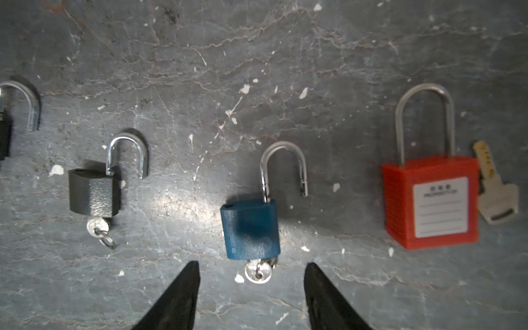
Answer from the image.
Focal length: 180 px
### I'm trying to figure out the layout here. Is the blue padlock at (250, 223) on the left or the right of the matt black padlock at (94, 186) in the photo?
right

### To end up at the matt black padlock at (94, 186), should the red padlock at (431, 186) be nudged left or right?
left

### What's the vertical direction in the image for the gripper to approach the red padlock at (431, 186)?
up

